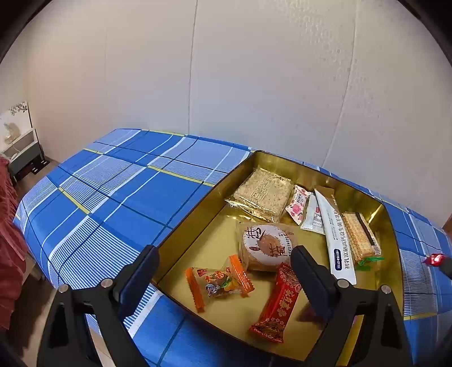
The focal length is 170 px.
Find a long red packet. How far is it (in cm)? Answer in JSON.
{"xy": [278, 299], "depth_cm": 13.9}
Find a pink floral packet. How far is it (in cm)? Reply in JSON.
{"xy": [297, 203], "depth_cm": 25.5}
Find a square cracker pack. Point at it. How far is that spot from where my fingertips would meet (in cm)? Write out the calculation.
Where the fingertips would meet: pixel (224, 242), depth ~ 13.1 cm
Square cracker pack: pixel (262, 195), depth ~ 25.2 cm
Forward = object depth - fingertip depth = 25.2 - 13.1 = 12.1 cm
Right of the fingertips ~ 5.6 cm
Down from the fingertips ~ -3.7 cm
Total distance = sqrt(forward**2 + right**2 + down**2) = sqrt(12.1**2 + 5.6**2 + (-3.7)**2) = 13.8 cm
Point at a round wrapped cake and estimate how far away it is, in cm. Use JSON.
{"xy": [267, 245], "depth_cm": 18.5}
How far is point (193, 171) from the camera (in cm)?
32.8
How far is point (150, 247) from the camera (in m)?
0.099
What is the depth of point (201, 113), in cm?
43.5
